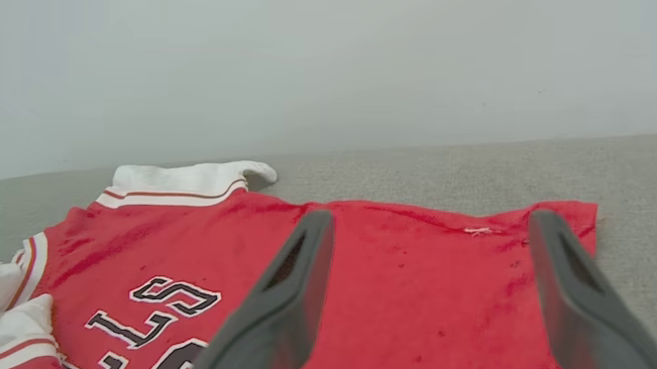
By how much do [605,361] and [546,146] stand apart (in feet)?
1.270

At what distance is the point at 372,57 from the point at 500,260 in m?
0.386

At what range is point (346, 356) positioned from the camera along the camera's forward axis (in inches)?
10.18

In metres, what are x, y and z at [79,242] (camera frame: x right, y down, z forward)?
(-0.194, 0.046, 0.430)

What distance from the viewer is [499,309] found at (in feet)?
0.831

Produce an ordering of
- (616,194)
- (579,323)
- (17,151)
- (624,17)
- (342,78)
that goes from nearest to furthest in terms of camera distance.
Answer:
(579,323), (616,194), (624,17), (342,78), (17,151)

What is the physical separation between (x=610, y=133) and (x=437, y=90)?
0.221 m

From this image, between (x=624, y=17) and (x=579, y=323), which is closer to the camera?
(x=579, y=323)

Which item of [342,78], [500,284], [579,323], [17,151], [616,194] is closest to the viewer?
[579,323]

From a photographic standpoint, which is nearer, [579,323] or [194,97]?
[579,323]

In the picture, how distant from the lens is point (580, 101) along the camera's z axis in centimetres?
55.1

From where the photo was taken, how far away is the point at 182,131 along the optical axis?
0.774 m

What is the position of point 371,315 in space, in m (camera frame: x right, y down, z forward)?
(0.025, 0.074, 0.278)

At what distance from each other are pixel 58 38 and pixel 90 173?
0.814 ft

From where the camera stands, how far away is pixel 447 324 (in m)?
0.256

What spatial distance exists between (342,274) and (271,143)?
0.440m

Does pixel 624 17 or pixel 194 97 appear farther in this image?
pixel 194 97

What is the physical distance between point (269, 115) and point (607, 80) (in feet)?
1.434

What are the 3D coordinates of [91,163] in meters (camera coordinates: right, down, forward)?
(-0.376, -0.033, 0.876)

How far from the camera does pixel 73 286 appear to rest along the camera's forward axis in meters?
0.380

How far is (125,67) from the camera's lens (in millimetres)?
747

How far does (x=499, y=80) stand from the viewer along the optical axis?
572 mm

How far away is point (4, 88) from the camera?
2.783 feet
